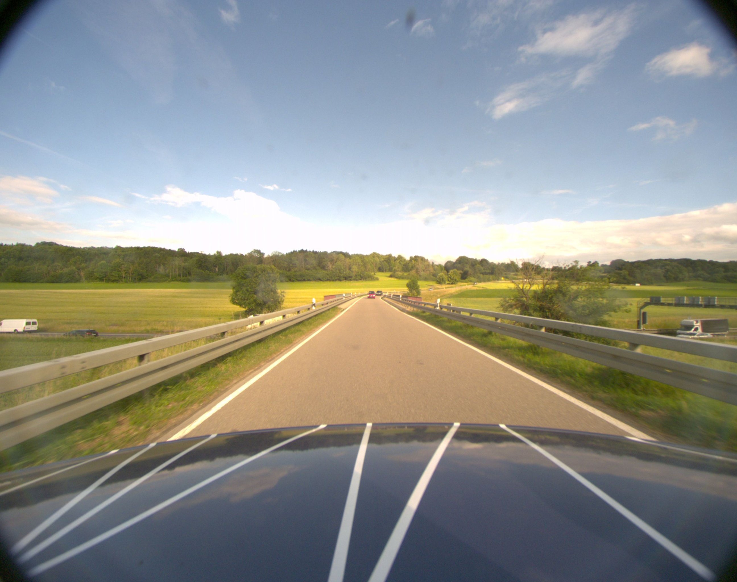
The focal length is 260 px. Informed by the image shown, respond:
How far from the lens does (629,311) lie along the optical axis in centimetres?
1585

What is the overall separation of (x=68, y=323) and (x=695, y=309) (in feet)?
384

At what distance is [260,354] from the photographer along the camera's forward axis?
673 cm

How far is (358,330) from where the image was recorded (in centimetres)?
1123

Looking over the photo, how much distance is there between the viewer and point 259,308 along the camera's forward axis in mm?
56178

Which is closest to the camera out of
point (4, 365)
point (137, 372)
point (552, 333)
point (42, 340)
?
point (137, 372)

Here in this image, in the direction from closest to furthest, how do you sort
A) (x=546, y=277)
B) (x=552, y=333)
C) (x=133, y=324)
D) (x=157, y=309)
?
(x=552, y=333), (x=546, y=277), (x=133, y=324), (x=157, y=309)

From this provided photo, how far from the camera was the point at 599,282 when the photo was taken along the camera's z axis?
55.0 feet

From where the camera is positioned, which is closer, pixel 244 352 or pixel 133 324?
pixel 244 352

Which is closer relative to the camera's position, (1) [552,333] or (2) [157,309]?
(1) [552,333]

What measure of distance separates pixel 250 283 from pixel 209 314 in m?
23.8

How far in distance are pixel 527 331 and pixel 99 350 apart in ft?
145

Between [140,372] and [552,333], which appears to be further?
[552,333]

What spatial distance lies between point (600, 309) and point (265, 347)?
18216 millimetres

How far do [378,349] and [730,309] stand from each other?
59848 mm

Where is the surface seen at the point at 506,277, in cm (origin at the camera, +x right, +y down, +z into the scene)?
(1046, -128, 1986)

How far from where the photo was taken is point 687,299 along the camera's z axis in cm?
4345

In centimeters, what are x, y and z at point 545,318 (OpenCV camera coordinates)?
(1321, 186, 1948)

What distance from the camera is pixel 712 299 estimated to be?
4060cm

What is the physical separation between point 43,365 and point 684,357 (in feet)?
207

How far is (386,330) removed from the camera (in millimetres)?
14480

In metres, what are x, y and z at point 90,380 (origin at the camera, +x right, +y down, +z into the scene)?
(-3.08, 0.96, 2.86)

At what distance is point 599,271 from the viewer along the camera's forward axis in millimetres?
16319
